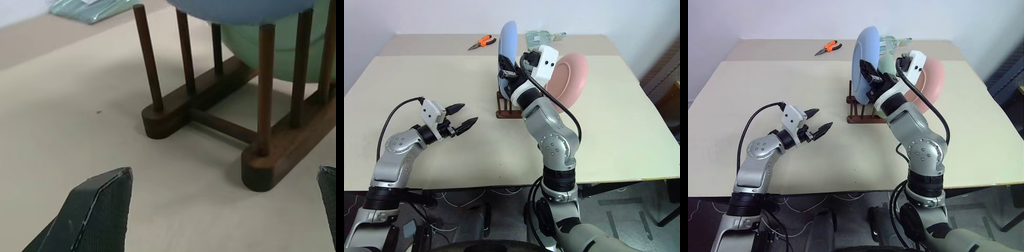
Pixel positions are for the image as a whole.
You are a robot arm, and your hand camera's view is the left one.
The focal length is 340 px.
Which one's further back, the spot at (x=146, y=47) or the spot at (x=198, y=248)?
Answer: The spot at (x=146, y=47) is deeper.
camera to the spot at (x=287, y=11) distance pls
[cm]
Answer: 16.0 centimeters.
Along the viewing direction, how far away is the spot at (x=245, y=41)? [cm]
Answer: It's 26.3 centimeters away.
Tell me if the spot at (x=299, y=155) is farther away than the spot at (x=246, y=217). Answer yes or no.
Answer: yes
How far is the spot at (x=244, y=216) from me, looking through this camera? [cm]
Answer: 17.9 centimeters or so.
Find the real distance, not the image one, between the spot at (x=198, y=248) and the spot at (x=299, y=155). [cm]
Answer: Somewhere around 9.3 centimeters.
